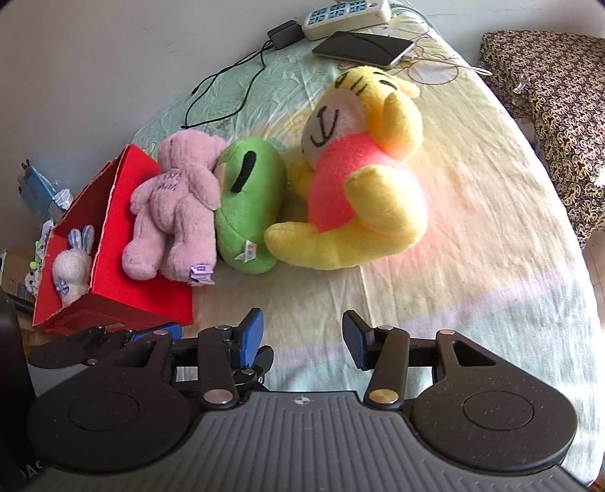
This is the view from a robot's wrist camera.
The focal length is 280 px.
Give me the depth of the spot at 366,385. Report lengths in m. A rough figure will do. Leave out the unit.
0.19
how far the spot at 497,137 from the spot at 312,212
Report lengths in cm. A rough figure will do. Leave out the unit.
20
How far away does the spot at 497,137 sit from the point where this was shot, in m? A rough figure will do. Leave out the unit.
0.21
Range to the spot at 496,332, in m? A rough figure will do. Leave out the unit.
0.16
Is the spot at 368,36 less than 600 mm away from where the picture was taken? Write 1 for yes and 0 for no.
1
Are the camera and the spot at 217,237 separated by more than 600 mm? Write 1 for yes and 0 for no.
0
